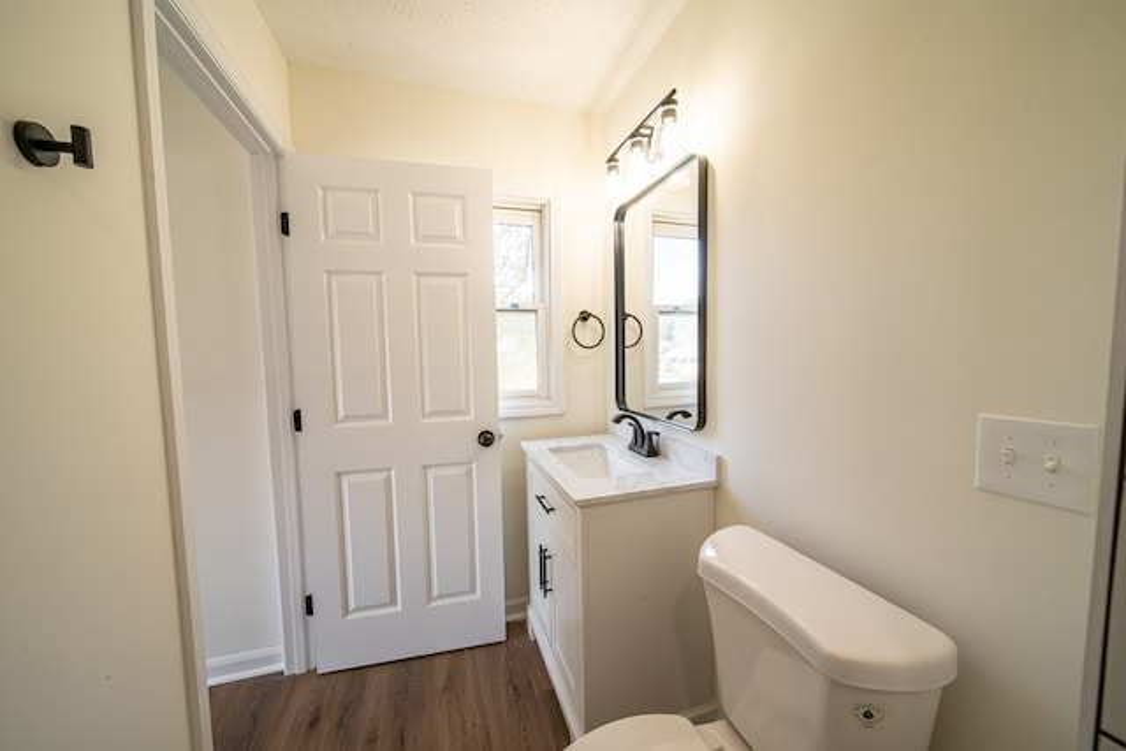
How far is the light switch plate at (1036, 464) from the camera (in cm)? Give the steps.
Opposite edges: (975, 457), (1096, 471)
True size ≈ 18.5 cm
Size in the image = √((1096 - 975)² + (471 - 457)²) = 122 px
Focal length ≈ 420 px
Distance from the camera = focal length × true size / size in the image = 420 × 18.5 / 122 = 63.7 cm
